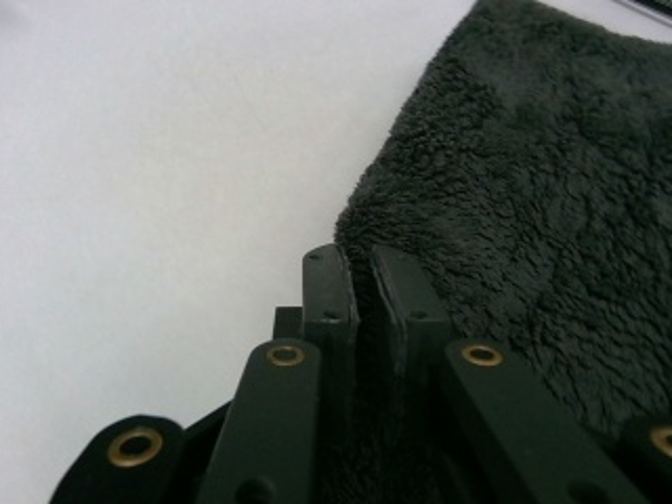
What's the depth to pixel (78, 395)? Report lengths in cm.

Estimated at 14.0 centimeters.

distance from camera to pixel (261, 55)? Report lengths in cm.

20.4 centimeters from the camera.

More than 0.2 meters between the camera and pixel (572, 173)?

No.

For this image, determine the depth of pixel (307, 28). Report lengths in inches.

8.3 inches from the camera.

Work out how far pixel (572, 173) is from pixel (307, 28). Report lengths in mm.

Roughly 145 millimeters.

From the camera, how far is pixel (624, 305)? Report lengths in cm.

I'd say 9.5 centimeters.

